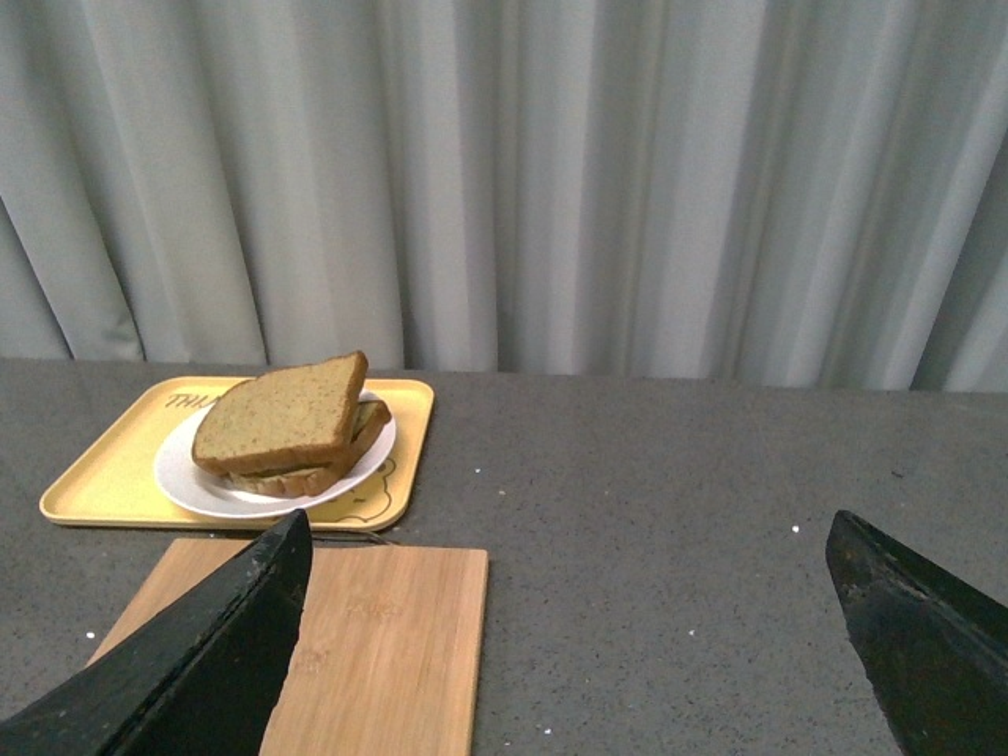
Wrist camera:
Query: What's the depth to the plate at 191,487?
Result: Maybe 51.3 cm.
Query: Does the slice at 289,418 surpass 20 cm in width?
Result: Nope.
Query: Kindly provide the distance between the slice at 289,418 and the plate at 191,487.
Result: roughly 10.1 cm
